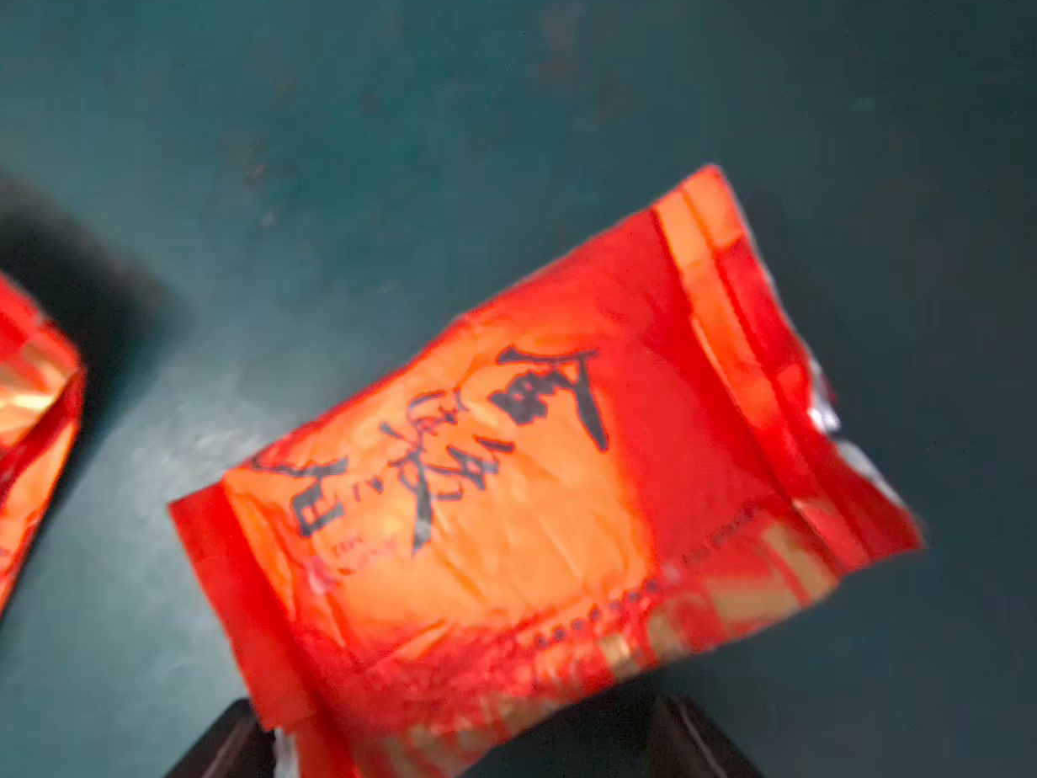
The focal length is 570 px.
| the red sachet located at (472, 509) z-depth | 0.080 m |
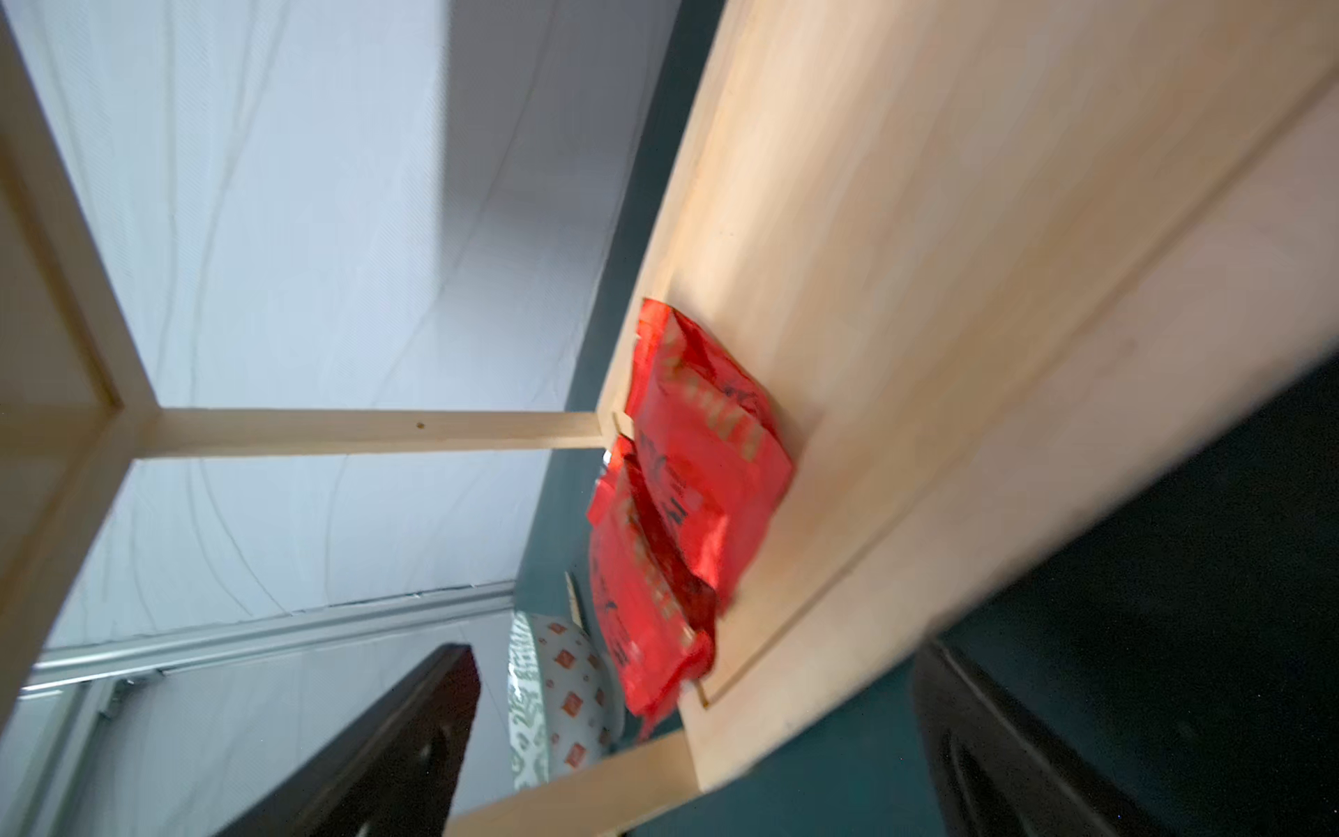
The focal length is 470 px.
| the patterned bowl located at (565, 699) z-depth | 0.253 m |
